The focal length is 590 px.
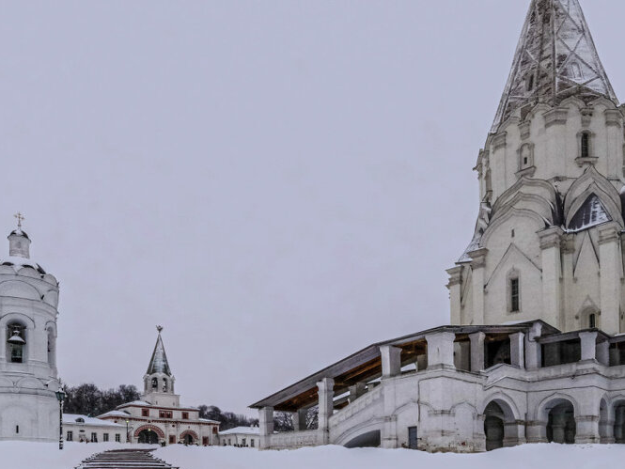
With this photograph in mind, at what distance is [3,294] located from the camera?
3764 cm

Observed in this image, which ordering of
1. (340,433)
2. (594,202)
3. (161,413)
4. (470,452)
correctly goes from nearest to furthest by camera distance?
(470,452), (340,433), (594,202), (161,413)

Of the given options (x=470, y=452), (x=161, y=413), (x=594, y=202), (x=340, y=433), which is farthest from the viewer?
(x=161, y=413)

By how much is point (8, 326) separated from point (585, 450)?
1420 inches

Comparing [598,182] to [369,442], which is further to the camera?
[598,182]

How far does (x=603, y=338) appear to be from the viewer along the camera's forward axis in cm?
2518

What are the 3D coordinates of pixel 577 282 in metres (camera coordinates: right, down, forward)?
(13.07, 2.32, 29.17)

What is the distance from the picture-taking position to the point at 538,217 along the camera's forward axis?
3026 centimetres

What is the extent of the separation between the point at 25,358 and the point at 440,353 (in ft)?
93.6

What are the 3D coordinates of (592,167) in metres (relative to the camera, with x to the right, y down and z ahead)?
(14.70, -3.53, 30.58)

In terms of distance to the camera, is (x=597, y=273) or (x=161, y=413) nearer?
(x=597, y=273)

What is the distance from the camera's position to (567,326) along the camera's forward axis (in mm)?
28931

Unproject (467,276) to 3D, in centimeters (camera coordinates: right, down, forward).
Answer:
(876, 233, 3338)

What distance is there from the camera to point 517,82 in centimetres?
3541

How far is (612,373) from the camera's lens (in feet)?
81.6

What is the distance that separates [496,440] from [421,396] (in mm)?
7316

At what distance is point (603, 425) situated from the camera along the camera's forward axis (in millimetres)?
24411

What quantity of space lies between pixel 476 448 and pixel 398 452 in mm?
5194

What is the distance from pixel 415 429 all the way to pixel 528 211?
47.9 ft

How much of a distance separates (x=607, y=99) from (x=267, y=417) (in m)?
25.1

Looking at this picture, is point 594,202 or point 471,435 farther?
point 594,202

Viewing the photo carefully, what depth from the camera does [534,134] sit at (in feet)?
107

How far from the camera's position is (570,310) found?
94.9 ft
